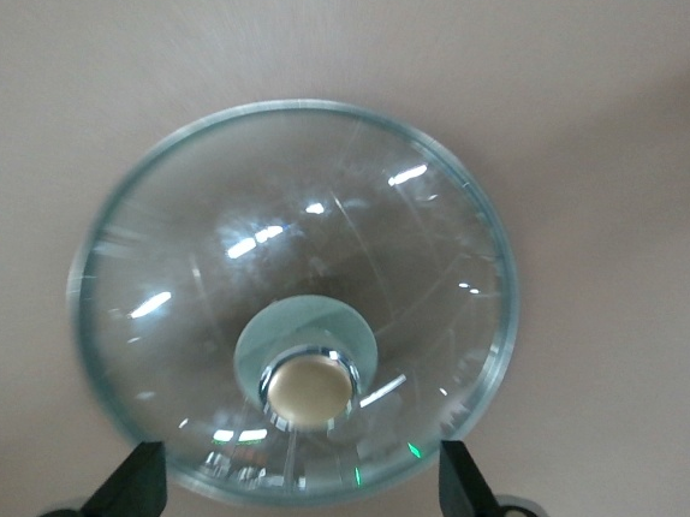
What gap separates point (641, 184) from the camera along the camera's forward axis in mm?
259

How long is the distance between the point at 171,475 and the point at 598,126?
1.026ft

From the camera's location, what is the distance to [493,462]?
1.000 ft

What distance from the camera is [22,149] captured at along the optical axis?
215 mm

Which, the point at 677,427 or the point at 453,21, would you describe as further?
the point at 677,427

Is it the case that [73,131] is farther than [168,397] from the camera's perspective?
No

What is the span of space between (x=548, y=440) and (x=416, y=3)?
10.73 inches

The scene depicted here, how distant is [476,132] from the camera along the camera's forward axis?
239 mm

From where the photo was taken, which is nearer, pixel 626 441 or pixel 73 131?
pixel 73 131

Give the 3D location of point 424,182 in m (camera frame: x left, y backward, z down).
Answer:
(-0.041, -0.243, -0.039)

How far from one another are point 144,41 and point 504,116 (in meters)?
0.174

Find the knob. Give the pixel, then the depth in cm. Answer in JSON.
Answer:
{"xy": [309, 388], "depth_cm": 21.5}

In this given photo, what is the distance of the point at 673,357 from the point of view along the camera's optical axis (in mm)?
297

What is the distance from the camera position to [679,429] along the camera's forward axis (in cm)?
31.6

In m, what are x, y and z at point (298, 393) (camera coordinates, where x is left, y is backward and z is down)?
(0.022, -0.215, 0.063)

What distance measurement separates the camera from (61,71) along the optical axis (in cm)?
20.8

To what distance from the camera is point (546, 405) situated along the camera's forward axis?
0.972ft

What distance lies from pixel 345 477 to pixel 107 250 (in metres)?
0.197
